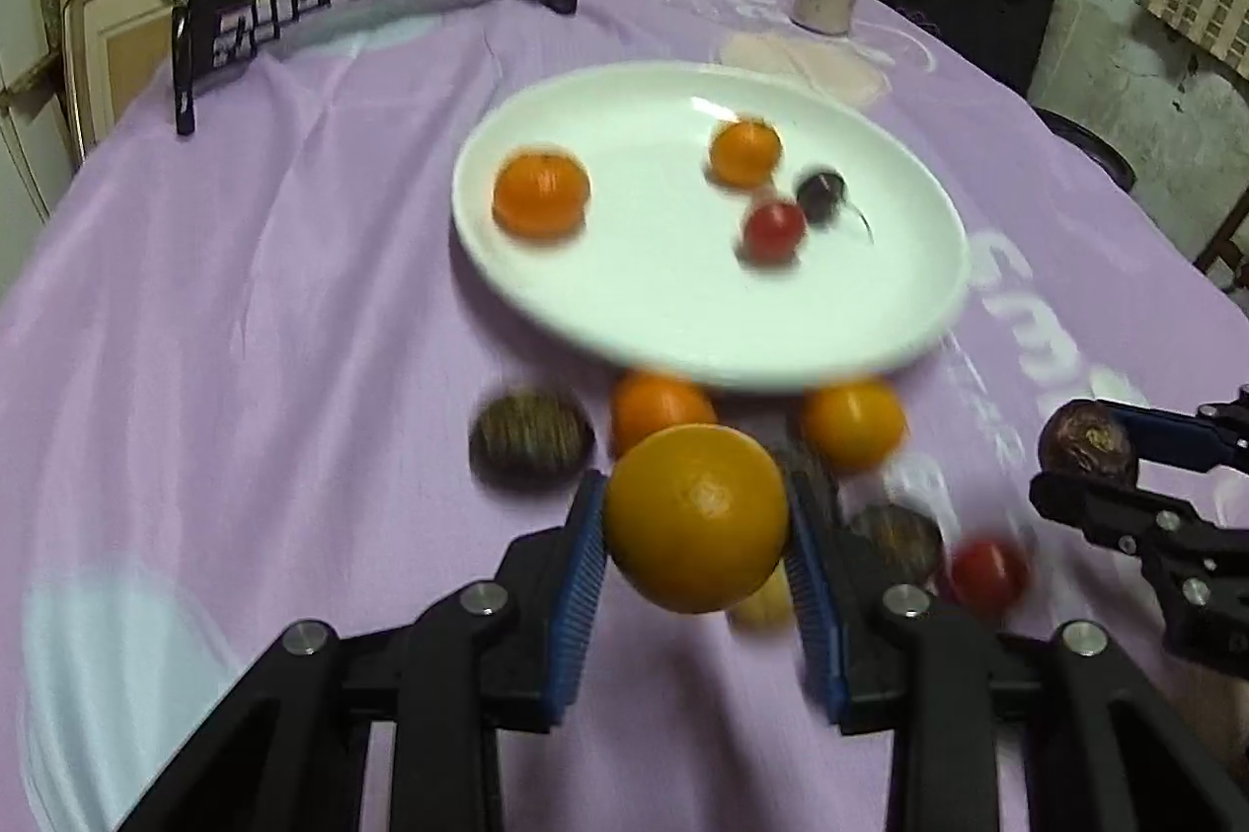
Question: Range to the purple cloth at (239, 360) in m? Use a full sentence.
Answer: From the lens, the purple cloth at (239, 360) is about 0.207 meters away.

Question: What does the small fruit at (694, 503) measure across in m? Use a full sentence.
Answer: The physical width of the small fruit at (694, 503) comes out to 0.032 meters.

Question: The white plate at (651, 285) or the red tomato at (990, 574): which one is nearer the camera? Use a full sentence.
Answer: Between the white plate at (651, 285) and the red tomato at (990, 574), the one closer to the camera is the red tomato.

